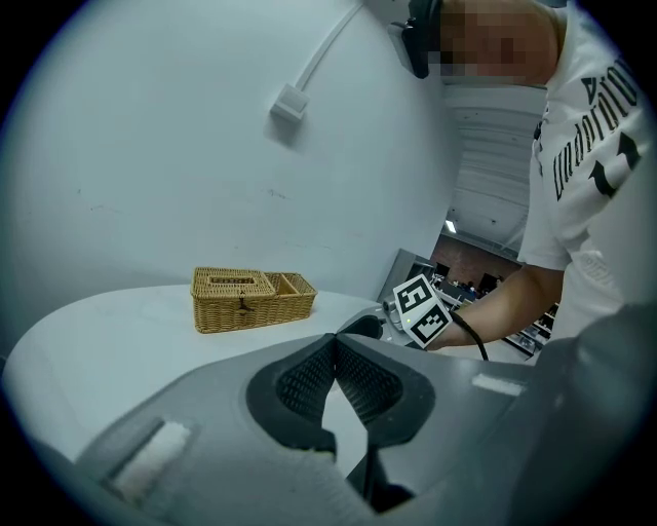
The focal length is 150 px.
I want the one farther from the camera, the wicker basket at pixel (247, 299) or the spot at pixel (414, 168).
spot at pixel (414, 168)

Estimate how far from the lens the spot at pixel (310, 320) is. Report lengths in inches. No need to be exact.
18

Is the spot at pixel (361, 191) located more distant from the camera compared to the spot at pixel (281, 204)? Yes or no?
Yes

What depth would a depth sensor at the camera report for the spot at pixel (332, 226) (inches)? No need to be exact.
26

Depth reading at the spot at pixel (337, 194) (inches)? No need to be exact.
24

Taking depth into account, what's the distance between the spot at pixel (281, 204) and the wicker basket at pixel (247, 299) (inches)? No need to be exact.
13

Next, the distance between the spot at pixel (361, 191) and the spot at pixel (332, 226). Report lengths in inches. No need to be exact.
9

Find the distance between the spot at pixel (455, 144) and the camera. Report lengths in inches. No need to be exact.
48

